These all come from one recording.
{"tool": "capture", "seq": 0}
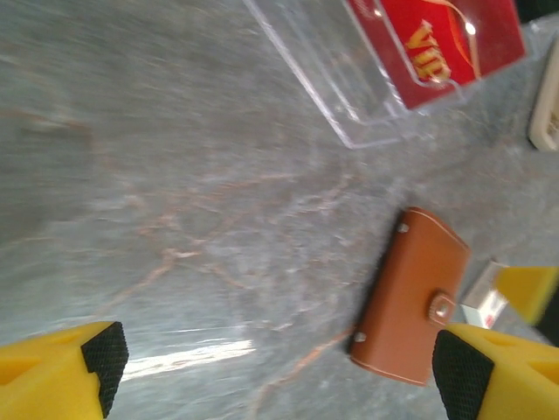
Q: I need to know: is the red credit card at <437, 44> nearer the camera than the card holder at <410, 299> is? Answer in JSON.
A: {"value": true}
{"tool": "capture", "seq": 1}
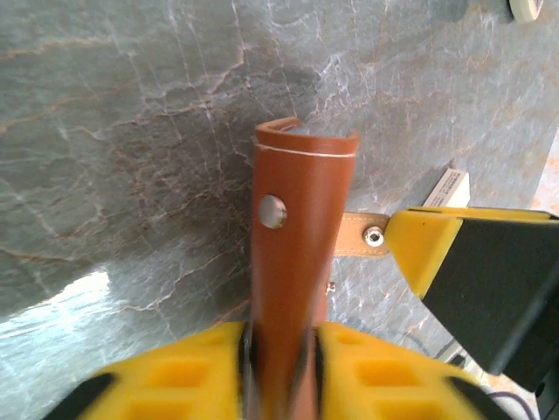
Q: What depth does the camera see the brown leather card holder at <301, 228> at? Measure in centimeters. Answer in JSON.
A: {"value_cm": 7.4}
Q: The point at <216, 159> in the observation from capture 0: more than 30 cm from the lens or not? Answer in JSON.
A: {"value": false}
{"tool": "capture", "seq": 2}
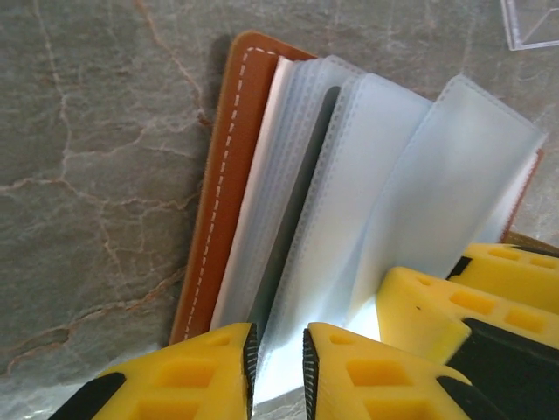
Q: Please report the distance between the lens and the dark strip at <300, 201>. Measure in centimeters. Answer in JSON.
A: {"value_cm": 8.5}
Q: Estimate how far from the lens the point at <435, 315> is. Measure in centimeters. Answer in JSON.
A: {"value_cm": 8.9}
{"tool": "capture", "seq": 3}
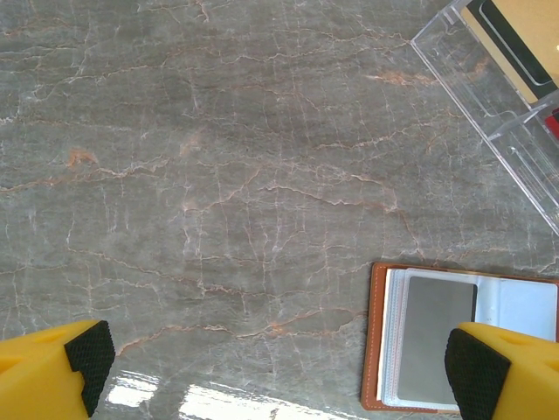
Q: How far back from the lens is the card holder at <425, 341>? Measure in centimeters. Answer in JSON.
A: {"value_cm": 24.3}
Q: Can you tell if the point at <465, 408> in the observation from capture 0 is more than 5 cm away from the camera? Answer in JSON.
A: {"value": true}
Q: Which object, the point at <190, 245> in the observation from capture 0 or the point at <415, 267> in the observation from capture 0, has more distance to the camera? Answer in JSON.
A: {"value": "point at <415, 267> in the observation from capture 0"}
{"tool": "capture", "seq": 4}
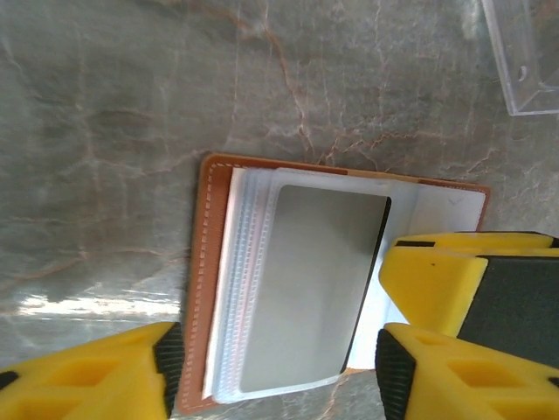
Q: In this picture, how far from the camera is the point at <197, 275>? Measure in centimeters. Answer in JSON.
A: {"value_cm": 12.3}
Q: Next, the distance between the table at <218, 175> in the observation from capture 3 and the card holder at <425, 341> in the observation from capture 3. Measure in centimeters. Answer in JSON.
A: {"value_cm": 18.9}
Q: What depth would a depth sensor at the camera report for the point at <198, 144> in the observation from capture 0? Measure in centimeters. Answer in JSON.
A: {"value_cm": 14.9}
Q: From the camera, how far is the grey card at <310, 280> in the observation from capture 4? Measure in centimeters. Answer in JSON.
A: {"value_cm": 14.0}
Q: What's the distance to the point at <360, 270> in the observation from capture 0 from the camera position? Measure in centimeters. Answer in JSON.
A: {"value_cm": 21.6}
